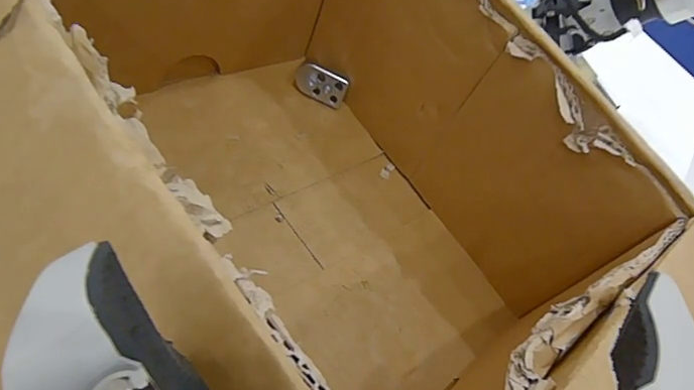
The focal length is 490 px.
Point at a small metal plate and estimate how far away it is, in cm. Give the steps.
Location: (323, 86)
Endpoints: (295, 73), (345, 96)
Size in the image = √((345 − 295)² + (96 − 73)²) = 55 px
True size ≈ 4.7 cm
Depth = focal length × true size / size in the image = 490 × 4.7 / 55 = 41.9 cm
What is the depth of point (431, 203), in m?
0.402
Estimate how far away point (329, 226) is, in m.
0.355
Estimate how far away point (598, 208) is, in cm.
32.1
